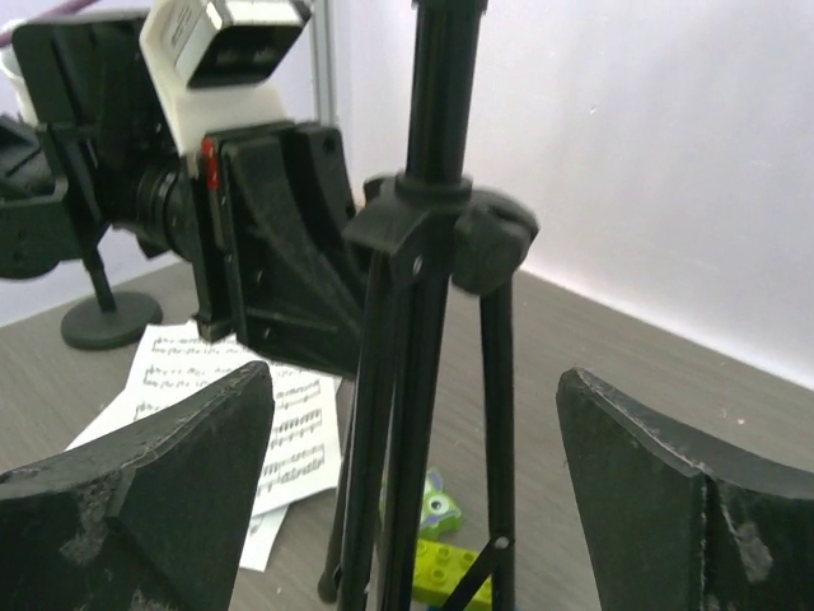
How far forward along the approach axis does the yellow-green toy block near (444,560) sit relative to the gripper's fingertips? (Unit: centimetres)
around 2.1 centimetres
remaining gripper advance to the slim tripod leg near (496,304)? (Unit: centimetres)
around 4.7 centimetres
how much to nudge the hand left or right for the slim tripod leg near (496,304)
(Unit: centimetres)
2.9 centimetres to the right
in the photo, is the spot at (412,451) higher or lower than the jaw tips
lower
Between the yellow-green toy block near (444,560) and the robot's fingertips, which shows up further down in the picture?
the yellow-green toy block near (444,560)
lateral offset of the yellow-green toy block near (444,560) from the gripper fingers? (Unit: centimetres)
1.6 centimetres to the right
